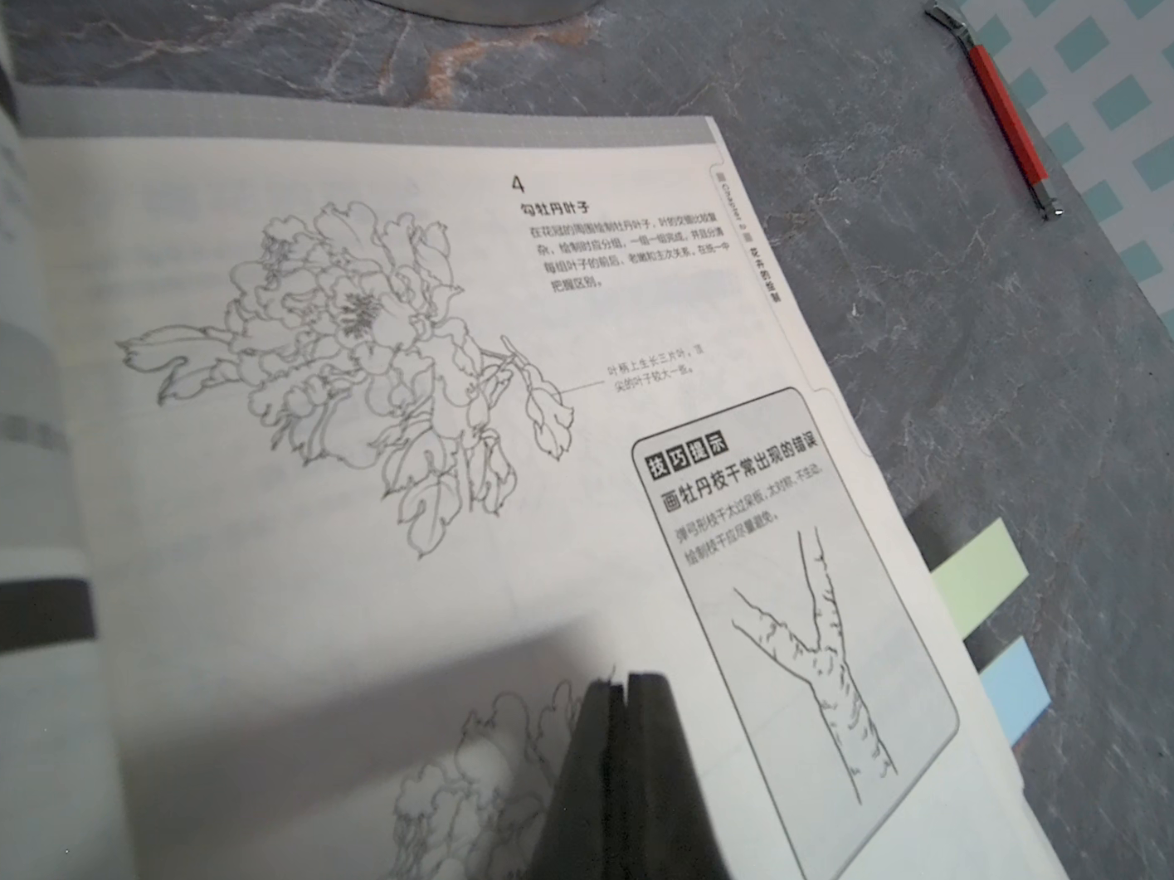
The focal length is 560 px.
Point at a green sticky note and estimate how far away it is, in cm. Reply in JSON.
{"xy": [979, 576], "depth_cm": 19.2}
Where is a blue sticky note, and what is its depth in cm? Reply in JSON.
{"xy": [1012, 680], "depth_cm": 18.1}
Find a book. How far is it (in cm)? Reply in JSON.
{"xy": [332, 428], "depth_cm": 10.3}
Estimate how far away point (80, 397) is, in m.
0.087
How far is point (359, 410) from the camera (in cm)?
10.7
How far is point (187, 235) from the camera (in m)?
0.106
